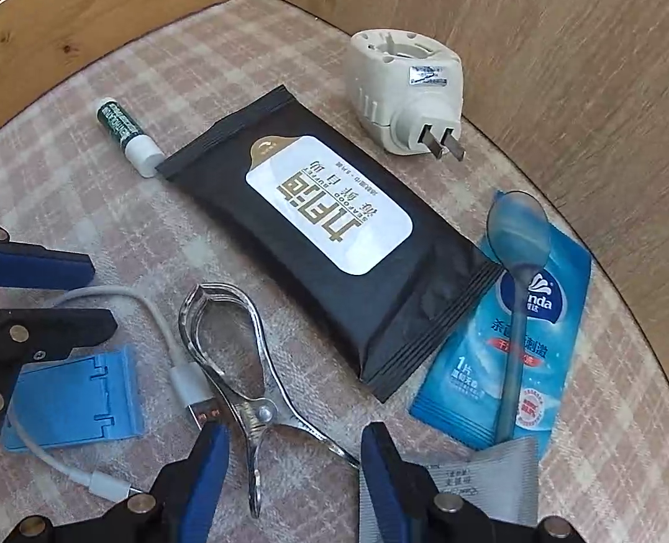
the spot at (216, 241) depth (from camera)	0.158m
range to the spot at (369, 375)	0.131m
camera proximity the spot at (584, 471) vs the spot at (46, 463)	The spot at (46, 463)
the spot at (433, 273) distance from lens	0.147m
